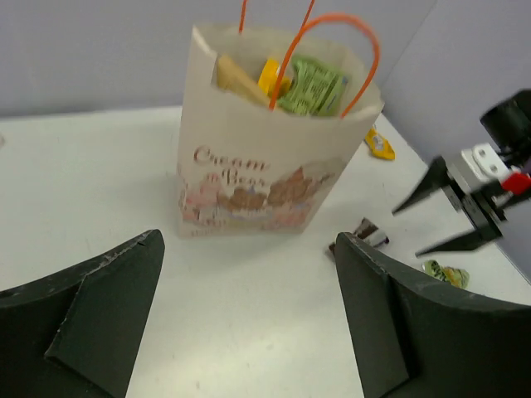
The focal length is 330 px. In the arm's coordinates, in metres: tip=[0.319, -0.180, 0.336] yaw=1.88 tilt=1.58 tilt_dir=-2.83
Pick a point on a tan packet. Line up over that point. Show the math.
Tan packet: at (236, 79)
Spot straight below the gripper: (181, 380)
Gap right in the image ≈ -0.001 m
Gap up in the image ≈ 0.262 m
Image right, in the arm's axes = (cos(yaw), sin(yaw)) = (cos(1.88), sin(1.88)) = (-0.304, 0.953)
Image up, in the arm's axes = (-sin(yaw), cos(yaw)) = (-0.953, -0.304)
Move = gap right × image right + gap up × image up = -0.001 × (-0.304, 0.953) + 0.262 × (-0.953, -0.304) = (-0.249, -0.081) m
New position = tip + move = (0.319, -0.180) + (-0.249, -0.081) = (0.070, -0.261) m
Distance to move = √((-0.249)² + (-0.081)²) = 0.262 m
Lined up already (within 0.02 m)? 0.262 ≥ 0.02, so no
